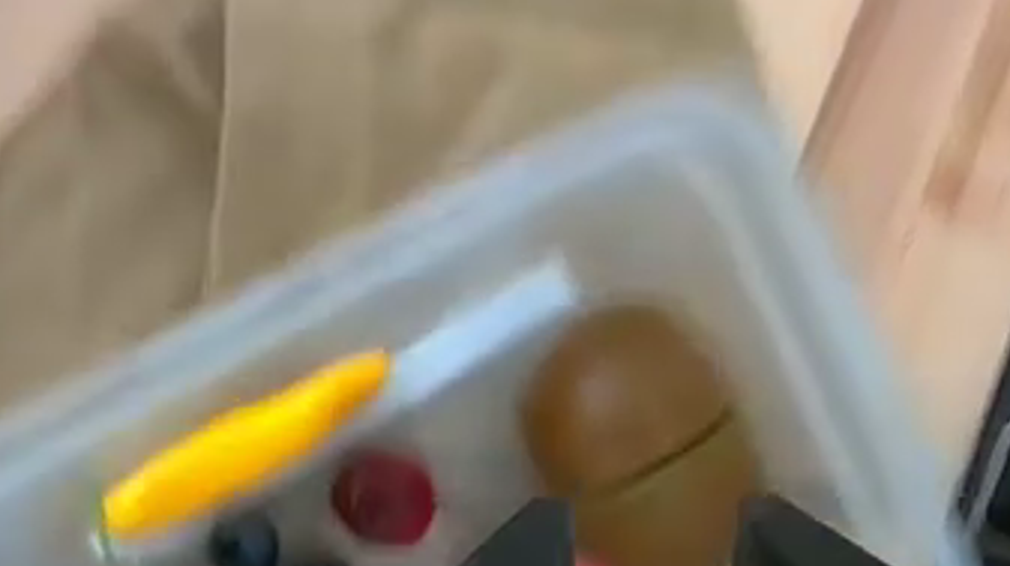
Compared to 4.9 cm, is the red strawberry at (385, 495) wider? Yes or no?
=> no
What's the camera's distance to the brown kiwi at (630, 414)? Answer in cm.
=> around 20.6 cm
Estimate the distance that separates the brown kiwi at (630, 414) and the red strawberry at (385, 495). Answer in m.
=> around 0.062 m
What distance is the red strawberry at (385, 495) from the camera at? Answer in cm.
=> around 22.4 cm
